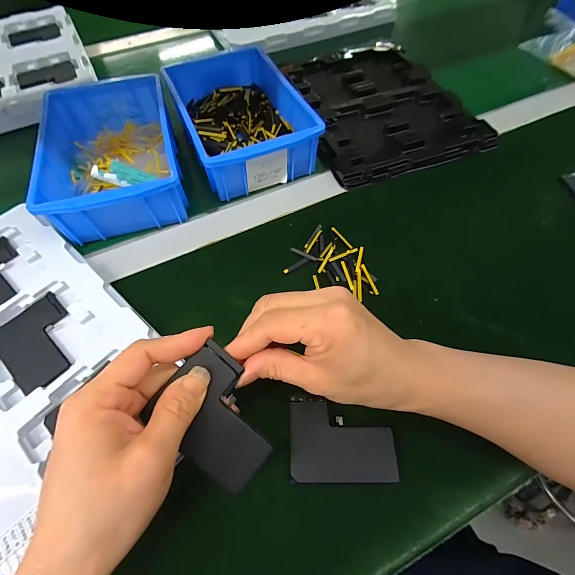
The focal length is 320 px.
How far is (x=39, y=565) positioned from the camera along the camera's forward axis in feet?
0.440

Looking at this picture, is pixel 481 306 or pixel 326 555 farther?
pixel 481 306

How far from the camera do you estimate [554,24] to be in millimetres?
589

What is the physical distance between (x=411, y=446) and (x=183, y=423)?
0.166 metres

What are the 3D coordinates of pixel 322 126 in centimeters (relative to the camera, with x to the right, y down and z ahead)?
(3.7, -17.0, 33.3)

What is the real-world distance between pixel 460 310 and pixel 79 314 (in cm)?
34.7

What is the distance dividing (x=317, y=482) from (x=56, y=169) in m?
0.397

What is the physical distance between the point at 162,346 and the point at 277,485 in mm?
136

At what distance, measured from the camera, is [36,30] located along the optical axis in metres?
0.536

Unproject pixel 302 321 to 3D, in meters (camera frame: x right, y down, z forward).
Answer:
(0.009, 0.019, 0.178)

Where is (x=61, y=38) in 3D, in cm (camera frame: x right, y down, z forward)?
(-36.9, -40.6, 51.4)

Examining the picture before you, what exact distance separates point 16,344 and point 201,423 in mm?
208

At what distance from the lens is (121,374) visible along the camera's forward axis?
0.546 feet

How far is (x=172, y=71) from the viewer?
39.7 centimetres

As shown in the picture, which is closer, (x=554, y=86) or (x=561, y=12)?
(x=554, y=86)

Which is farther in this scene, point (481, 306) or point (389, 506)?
point (481, 306)

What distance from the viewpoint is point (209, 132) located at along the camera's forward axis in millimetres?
392

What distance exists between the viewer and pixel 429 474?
0.226 meters

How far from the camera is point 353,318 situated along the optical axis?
17.8 cm

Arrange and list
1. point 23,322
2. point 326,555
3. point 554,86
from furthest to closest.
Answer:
point 554,86
point 23,322
point 326,555

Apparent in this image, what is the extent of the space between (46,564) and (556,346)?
1.241 feet

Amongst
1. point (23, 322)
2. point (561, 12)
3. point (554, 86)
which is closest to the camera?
point (23, 322)

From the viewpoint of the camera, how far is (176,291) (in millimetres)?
311
